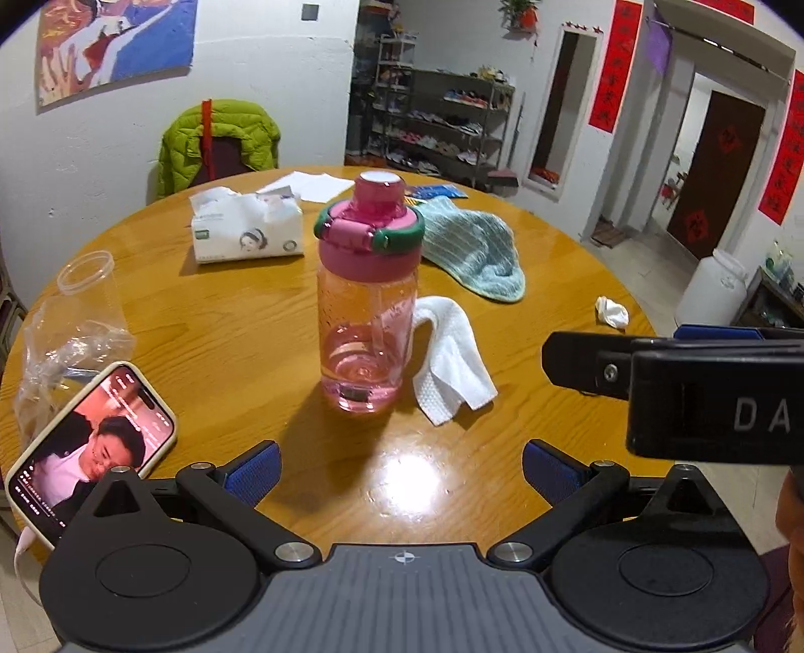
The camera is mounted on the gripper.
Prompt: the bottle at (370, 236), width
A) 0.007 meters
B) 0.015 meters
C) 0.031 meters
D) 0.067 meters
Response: D)

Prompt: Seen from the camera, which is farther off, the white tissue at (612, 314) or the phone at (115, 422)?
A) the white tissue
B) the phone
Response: A)

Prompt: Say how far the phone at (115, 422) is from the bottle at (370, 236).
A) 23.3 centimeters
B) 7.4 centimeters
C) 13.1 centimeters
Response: A)

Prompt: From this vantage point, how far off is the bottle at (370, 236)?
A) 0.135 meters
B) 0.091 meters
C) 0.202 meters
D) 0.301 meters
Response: C)

